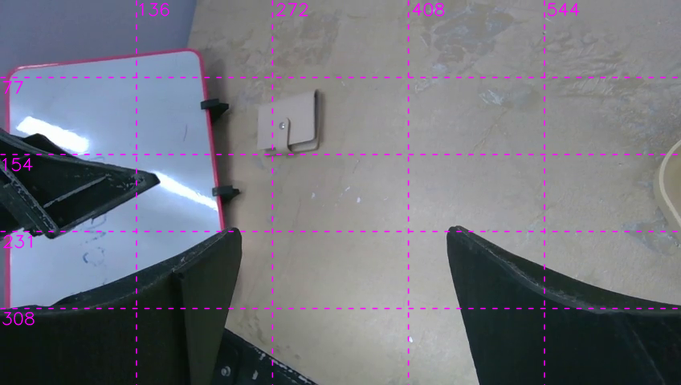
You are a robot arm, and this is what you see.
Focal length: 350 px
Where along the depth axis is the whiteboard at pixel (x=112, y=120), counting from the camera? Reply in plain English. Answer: Around 542mm.
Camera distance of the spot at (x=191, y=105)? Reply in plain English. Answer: Roughly 563mm.
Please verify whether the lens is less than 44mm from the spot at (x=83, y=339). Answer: No
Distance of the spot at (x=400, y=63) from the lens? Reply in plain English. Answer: The depth is 408mm.
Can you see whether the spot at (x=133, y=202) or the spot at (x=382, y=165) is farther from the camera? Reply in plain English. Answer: The spot at (x=133, y=202), it's more distant.
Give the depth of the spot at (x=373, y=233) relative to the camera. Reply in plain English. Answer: It's about 401mm away.
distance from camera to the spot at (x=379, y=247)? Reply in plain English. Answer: Its depth is about 395mm.
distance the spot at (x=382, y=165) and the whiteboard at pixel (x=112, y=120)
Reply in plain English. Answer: About 439mm.
